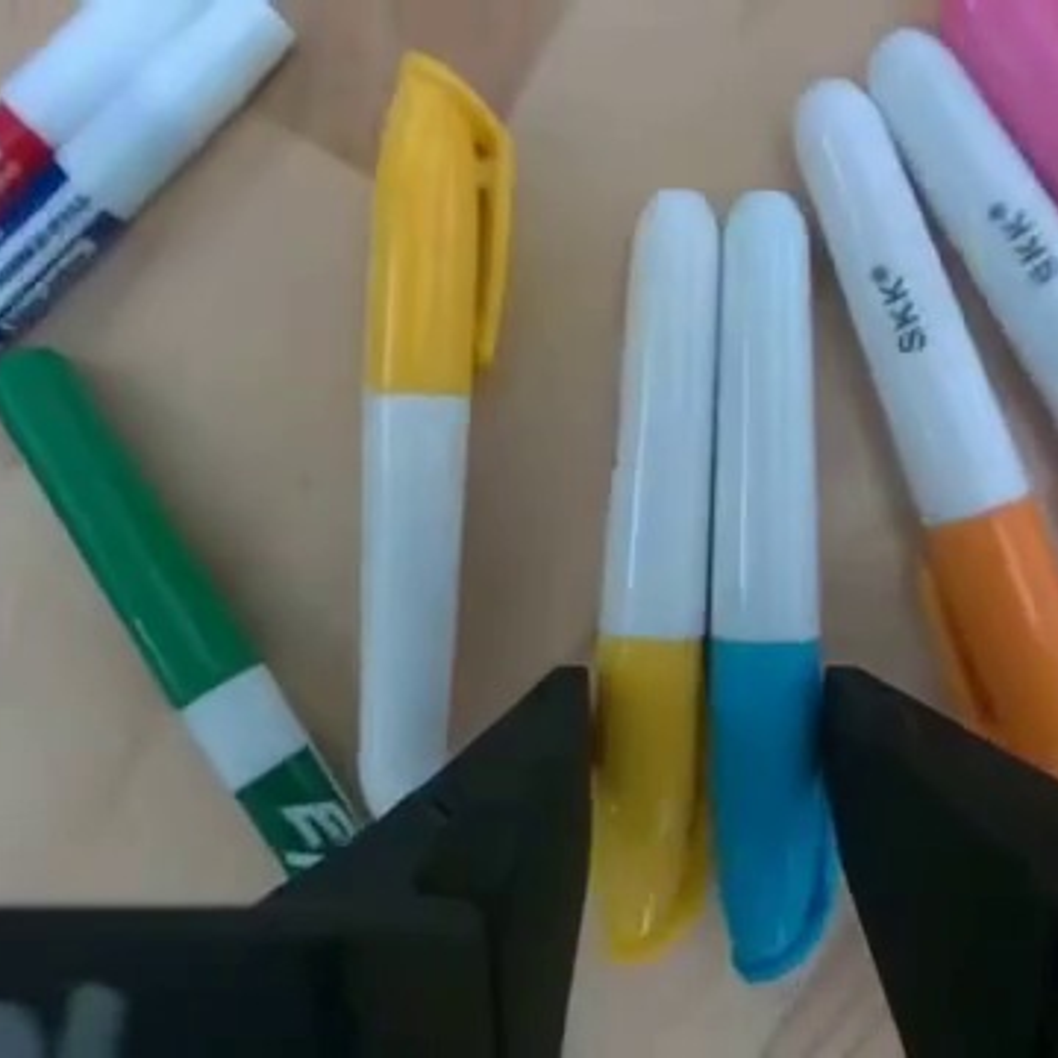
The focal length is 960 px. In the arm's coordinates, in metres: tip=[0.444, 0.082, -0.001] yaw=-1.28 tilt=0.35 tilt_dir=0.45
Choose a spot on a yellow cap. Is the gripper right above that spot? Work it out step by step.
Yellow cap: pixel (650, 809)
Where the gripper would land: (705, 694)
Gap right in the image ≈ -0.007 m
Gap up in the image ≈ -0.012 m
Image right, in the arm's axes = (cos(yaw), sin(yaw)) = (cos(-1.28), sin(-1.28)) = (0.287, -0.958)
Image up, in the arm's axes = (-sin(yaw), cos(yaw)) = (0.958, 0.287)
Move = gap right · image right + gap up · image up = -0.007 · (0.287, -0.958) + (-0.012) · (0.958, 0.287) = (-0.014, 0.003) m
Target = tip + move = (0.444, 0.082) + (-0.014, 0.003) = (0.430, 0.085) m
Length of the move = √((-0.014)² + 0.003²) = 0.014 m
Lined up (within 0.02 m)? 0.014 < 0.02, so yes
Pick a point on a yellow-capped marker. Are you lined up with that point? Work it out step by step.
Yellow-capped marker: pixel (656, 530)
Where the gripper would land: (705, 694)
Gap right in the image ≈ -0.006 m
Gap up in the image ≈ 0.018 m
Image right, in the arm's axes = (cos(yaw), sin(yaw)) = (cos(-1.28), sin(-1.28)) = (0.287, -0.958)
Image up, in the arm's axes = (-sin(yaw), cos(yaw)) = (0.958, 0.287)
Move = gap right · image right + gap up · image up = -0.006 · (0.287, -0.958) + 0.018 · (0.958, 0.287) = (0.016, 0.011) m
Target = tip + move = (0.444, 0.082) + (0.016, 0.011) = (0.460, 0.093) m
Length of the move = √(0.016² + 0.011²) = 0.019 m
Lined up (within 0.02 m)? 0.019 < 0.02, so yes
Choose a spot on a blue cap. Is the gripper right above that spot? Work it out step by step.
Blue cap: pixel (765, 839)
Where the gripper would land: (705, 694)
Gap right in the image ≈ 0.005 m
Gap up in the image ≈ -0.014 m
Image right, in the arm's axes = (cos(yaw), sin(yaw)) = (cos(-1.28), sin(-1.28)) = (0.287, -0.958)
Image up, in the arm's axes = (-sin(yaw), cos(yaw)) = (0.958, 0.287)
Move = gap right · image right + gap up · image up = 0.005 · (0.287, -0.958) + (-0.014) · (0.958, 0.287) = (-0.012, -0.009) m
Target = tip + move = (0.444, 0.082) + (-0.012, -0.009) = (0.432, 0.073) m
Length of the move = √((-0.012)² + (-0.009)²) = 0.015 m
Lined up (within 0.02 m)? 0.015 < 0.02, so yes
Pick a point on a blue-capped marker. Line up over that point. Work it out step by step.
Blue-capped marker: pixel (765, 530)
Where the gripper would land: (705, 694)
Gap right in the image ≈ 0.006 m
Gap up in the image ≈ 0.019 m
Image right, in the arm's axes = (cos(yaw), sin(yaw)) = (cos(-1.28), sin(-1.28)) = (0.287, -0.958)
Image up, in the arm's axes = (-sin(yaw), cos(yaw)) = (0.958, 0.287)
Move = gap right · image right + gap up · image up = 0.006 · (0.287, -0.958) + 0.019 · (0.958, 0.287) = (0.020, 0.000) m
Target = tip + move = (0.444, 0.082) + (0.020, 0.000) = (0.464, 0.082) m
Length of the move = √(0.020² + 0.000²) = 0.02000 m
Lined up to begin with (within 0.02 m)? 0.02000 ≥ 0.02, so no
